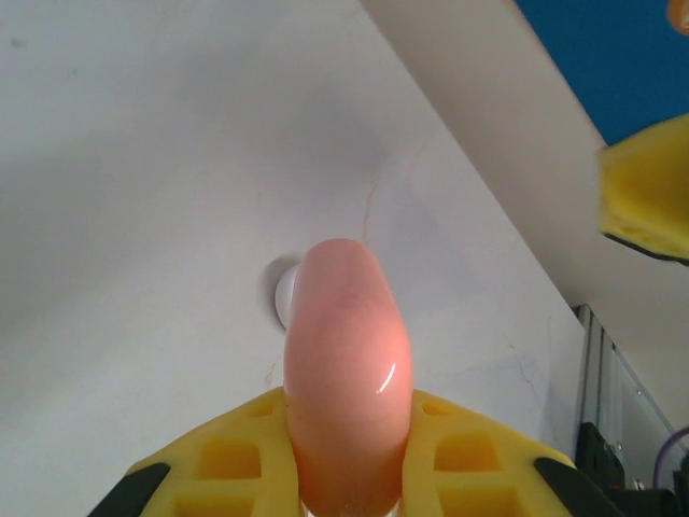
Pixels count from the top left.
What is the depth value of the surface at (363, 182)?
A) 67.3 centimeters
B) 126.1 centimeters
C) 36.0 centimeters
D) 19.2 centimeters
C)

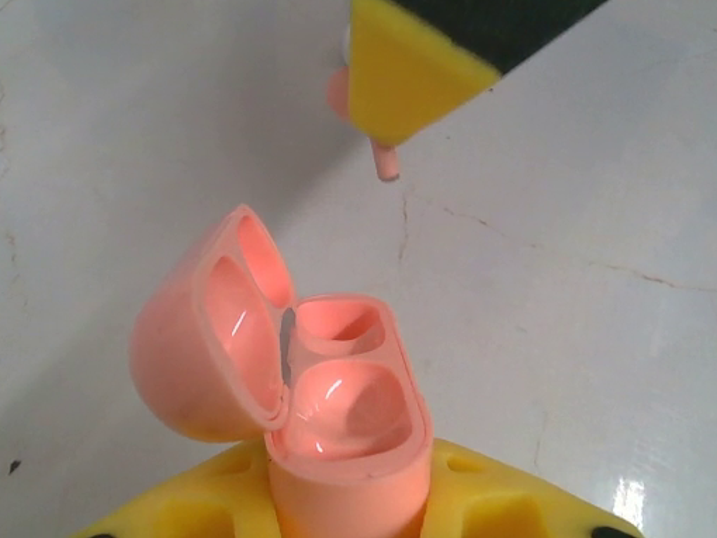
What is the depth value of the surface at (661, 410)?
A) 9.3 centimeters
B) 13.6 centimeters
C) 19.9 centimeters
C)

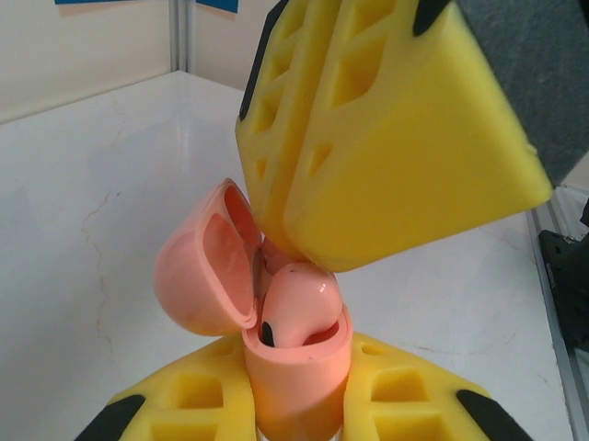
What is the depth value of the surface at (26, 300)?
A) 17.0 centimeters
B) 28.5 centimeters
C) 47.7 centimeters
B)

